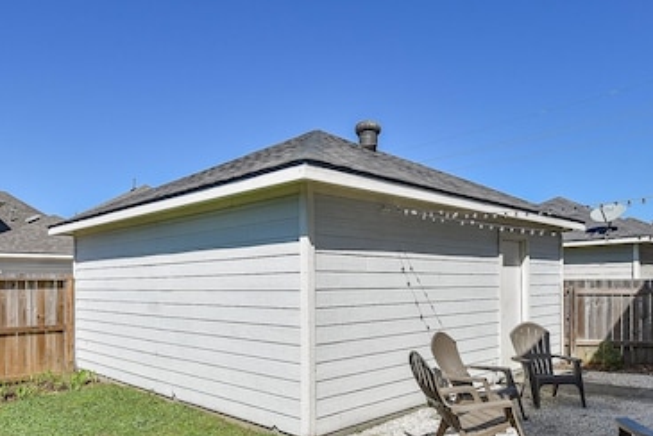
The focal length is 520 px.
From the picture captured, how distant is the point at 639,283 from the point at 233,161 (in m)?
7.56

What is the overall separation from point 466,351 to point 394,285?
183 centimetres

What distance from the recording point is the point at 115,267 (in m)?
8.29

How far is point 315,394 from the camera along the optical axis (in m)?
5.02

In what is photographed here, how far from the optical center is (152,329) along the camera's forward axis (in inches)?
289

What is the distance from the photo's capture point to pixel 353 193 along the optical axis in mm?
5659

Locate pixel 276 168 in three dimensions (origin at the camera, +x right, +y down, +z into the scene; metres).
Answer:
(-0.48, -0.45, 5.14)

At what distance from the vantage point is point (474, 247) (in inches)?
293

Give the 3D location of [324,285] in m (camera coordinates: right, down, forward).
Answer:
(-0.01, 0.69, 5.22)

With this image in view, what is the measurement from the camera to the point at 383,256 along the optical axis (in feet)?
19.6

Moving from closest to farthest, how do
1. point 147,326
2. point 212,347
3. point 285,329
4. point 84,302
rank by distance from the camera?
1. point 285,329
2. point 212,347
3. point 147,326
4. point 84,302

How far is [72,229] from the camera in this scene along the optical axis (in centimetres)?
894

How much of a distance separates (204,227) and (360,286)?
2.13 meters

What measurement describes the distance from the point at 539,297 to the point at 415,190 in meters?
4.20

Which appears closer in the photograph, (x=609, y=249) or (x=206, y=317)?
(x=206, y=317)

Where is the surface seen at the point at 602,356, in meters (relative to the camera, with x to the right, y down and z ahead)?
(5.21, 2.62, 9.47)

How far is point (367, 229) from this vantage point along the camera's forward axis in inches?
230

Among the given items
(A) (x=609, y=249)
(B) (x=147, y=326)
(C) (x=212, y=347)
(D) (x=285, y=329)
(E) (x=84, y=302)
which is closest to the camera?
(D) (x=285, y=329)

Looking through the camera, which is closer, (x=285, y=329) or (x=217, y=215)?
(x=285, y=329)

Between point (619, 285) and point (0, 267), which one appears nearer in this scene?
point (619, 285)

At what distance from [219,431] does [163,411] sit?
123 centimetres

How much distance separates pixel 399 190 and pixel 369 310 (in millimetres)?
1369

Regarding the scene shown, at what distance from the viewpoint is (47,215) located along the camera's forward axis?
25044 millimetres
